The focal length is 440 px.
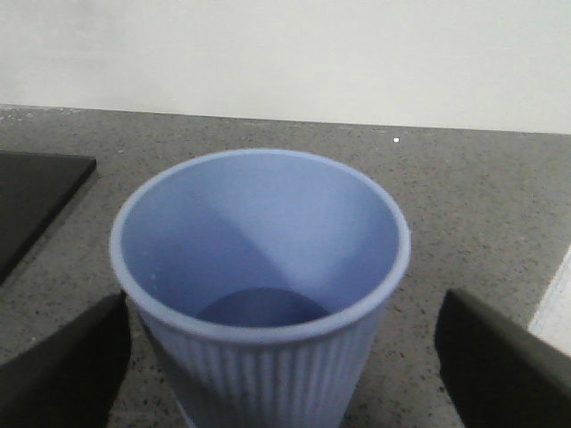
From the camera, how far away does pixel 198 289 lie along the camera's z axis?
0.166m

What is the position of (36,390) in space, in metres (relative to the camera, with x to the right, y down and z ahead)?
(-0.040, 0.030, 0.072)

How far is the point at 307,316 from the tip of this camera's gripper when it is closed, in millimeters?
58

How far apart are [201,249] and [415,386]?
0.123 m

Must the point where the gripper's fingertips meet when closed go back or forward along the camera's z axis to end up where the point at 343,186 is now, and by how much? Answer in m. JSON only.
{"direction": "forward", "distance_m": 0.036}

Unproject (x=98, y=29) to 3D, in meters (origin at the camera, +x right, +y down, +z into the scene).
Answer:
(-0.159, -0.150, 0.383)

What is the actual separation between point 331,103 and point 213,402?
13.18 inches

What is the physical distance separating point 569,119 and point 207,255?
39.0 cm

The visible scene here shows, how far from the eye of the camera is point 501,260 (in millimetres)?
282

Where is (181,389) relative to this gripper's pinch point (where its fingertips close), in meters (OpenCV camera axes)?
(-0.031, 0.019, 0.005)

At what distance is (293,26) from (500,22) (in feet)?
0.549

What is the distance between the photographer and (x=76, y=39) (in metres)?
0.390

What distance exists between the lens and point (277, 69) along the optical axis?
1.291 ft

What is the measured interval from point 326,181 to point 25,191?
247 millimetres

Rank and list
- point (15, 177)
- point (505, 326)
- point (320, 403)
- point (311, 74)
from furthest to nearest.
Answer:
point (311, 74)
point (15, 177)
point (320, 403)
point (505, 326)

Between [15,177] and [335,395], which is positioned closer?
[335,395]

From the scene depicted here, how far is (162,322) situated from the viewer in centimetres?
9.7

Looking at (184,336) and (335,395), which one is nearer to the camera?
(184,336)

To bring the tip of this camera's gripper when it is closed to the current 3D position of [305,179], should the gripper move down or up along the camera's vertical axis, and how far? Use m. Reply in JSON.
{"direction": "up", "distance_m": 0.041}

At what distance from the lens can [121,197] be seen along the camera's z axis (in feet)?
1.042

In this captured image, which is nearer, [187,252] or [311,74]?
[187,252]

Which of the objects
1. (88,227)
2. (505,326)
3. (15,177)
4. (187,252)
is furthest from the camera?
(15,177)

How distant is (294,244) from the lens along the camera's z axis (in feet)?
0.561

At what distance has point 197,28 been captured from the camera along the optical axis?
0.376 m

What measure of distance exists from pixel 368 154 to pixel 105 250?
22.3 centimetres

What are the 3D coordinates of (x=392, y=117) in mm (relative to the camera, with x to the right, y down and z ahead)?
(103, -81, 415)

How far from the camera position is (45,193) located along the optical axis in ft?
1.005
